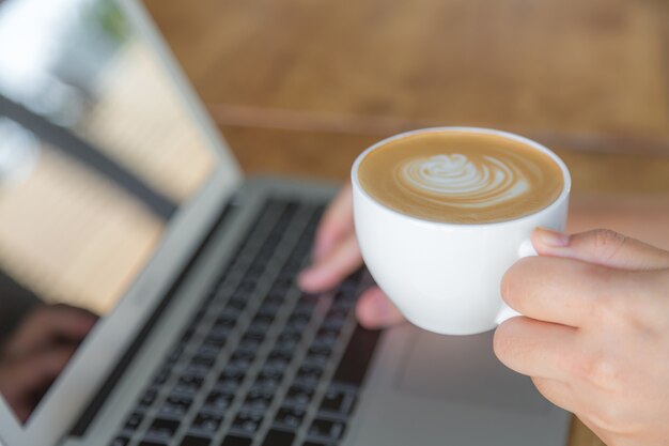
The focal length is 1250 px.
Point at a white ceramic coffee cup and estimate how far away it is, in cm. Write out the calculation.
Location: (447, 254)
Opposite edges: (366, 262), (562, 228)
Size in pixels = sqrt((562 - 366)^2 + (262 - 228)^2) = 199 px
True size ≈ 8.6 cm
Depth = focal length * true size / size in pixels = 1250 * 8.6 / 199 = 54.0 cm
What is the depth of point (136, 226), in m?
0.729
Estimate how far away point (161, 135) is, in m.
0.776
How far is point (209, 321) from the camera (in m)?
0.711
